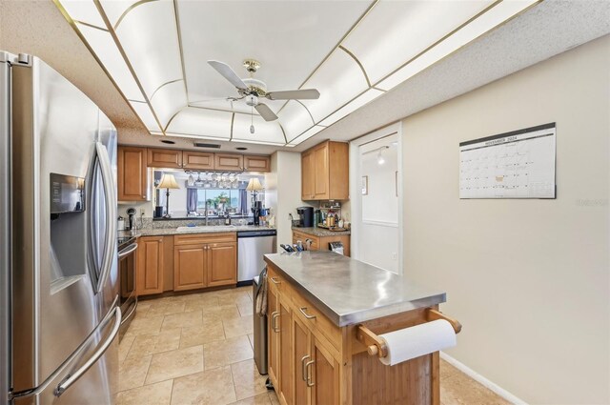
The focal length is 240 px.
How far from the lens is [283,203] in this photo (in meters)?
4.25

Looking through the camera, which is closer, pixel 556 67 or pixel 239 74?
pixel 556 67

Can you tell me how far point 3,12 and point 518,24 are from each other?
260cm

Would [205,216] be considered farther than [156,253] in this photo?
Yes

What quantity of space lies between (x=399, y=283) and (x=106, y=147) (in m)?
1.77

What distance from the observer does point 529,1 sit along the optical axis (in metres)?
1.14

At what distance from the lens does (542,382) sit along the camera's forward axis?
1577 millimetres

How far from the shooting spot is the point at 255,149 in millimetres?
4043

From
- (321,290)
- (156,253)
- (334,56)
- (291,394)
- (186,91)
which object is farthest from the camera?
(156,253)

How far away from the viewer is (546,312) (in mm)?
1561

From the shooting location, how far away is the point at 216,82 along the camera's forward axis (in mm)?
2363

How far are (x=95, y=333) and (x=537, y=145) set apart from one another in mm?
2801

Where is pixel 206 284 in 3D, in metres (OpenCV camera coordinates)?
(-1.53, 1.27, 3.77)

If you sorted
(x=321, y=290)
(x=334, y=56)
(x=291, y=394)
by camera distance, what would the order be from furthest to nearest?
(x=334, y=56)
(x=291, y=394)
(x=321, y=290)

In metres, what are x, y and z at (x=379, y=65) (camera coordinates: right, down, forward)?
(0.57, -1.05, 1.86)

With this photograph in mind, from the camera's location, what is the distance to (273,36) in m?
1.73

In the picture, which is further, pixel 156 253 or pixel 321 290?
pixel 156 253

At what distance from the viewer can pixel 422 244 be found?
2439 mm

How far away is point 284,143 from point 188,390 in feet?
9.82

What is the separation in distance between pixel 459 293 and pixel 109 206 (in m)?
2.58

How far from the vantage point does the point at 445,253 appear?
2.21 m

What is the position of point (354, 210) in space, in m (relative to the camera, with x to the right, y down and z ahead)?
(0.74, 0.11, 3.65)

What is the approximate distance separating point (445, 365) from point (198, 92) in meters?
3.54
